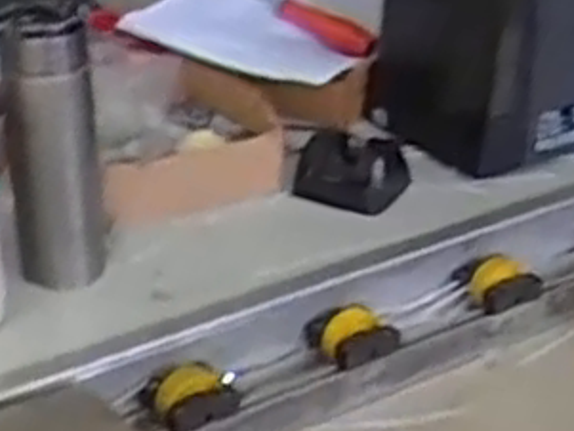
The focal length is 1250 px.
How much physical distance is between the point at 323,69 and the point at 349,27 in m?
0.098

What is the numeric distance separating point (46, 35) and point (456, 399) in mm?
404

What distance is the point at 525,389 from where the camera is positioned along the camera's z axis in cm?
95.9

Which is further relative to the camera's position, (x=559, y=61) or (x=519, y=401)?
(x=559, y=61)

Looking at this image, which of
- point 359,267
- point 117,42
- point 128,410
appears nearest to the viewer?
point 128,410

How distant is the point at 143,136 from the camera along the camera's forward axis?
1099mm

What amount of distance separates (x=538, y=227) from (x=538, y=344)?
0.369 feet

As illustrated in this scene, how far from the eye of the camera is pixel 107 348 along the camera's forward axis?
85.9 cm

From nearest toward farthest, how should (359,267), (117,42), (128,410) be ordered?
(128,410) < (359,267) < (117,42)

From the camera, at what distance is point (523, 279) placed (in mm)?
1014

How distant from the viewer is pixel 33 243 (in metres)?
0.942

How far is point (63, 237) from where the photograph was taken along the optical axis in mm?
948

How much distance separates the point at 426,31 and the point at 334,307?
1.218 ft

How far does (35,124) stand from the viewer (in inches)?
35.30

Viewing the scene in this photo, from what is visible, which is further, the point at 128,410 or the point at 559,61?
the point at 559,61

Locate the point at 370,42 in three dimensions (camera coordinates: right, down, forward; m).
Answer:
(0.084, -0.172, 1.252)

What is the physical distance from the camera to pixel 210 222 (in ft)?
3.465

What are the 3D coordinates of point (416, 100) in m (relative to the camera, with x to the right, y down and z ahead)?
(0.136, -0.121, 1.311)

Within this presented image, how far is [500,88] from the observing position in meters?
1.067

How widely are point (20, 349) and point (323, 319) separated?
0.227 metres

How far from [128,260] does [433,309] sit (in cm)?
24.6

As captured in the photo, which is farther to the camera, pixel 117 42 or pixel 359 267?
pixel 117 42

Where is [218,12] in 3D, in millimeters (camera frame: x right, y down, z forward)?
(-69, -204, 1261)
